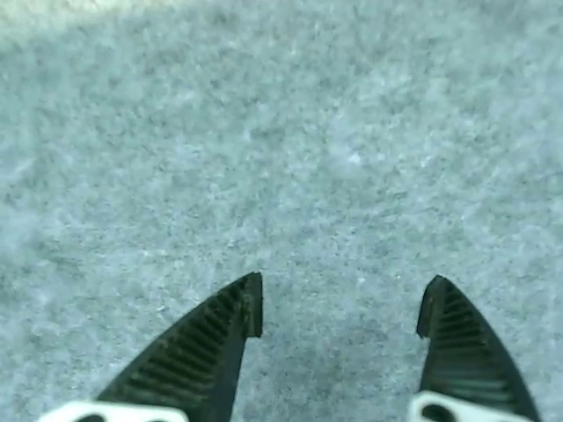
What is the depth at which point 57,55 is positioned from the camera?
0.387 ft

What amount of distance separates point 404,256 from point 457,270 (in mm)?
19

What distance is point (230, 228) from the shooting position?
13.4cm

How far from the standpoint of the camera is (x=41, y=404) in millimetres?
162

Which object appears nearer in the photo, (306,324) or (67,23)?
(67,23)

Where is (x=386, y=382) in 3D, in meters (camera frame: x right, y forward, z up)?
(0.036, 0.151, -0.065)

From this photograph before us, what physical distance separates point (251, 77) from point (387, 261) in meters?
0.074

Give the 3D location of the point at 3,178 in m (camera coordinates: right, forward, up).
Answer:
(-0.095, 0.130, 0.011)

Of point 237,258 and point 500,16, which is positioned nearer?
point 500,16

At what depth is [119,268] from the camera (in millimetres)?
140

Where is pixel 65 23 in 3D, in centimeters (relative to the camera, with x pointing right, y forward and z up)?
(-6.6, 11.5, 5.5)

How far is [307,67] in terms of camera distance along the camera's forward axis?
116 mm

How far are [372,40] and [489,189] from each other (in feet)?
0.194

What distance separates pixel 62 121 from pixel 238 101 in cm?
5.6

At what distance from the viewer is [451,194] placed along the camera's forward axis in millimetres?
127

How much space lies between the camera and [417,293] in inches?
5.47

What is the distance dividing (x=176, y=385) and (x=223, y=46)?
90mm

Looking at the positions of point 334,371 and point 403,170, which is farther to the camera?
point 334,371

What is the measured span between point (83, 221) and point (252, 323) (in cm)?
7.0

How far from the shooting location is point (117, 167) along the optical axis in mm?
128

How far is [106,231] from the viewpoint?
0.444ft
